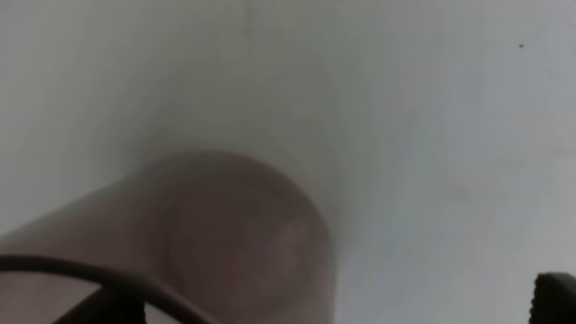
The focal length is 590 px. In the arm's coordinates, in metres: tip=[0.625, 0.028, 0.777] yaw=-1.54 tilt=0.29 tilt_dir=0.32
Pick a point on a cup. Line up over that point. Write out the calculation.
Cup: at (245, 252)
Going straight down, the gripper lands at: (341, 248)
Gap right in the picture ≈ -0.027 m
Gap up in the picture ≈ -0.002 m
Picture right, in the arm's axes = (cos(yaw), sin(yaw)) = (cos(-1.54), sin(-1.54)) = (0.031, -1.000)
Picture up, in the arm's axes = (-sin(yaw), cos(yaw)) = (1.000, 0.031)
Move = gap right * picture right + gap up * picture up = -0.027 * (0.031, -1.000) + (-0.002) * (1.000, 0.031) = (-0.003, 0.027) m
Goal = tip + move = (0.625, 0.028) + (-0.003, 0.027) = (0.622, 0.055) m
Distance to move = sqrt((-0.003)^2 + 0.027^2) = 0.027 m
Lined up before the move (within 0.02 m)? 0.027 >= 0.02, so no
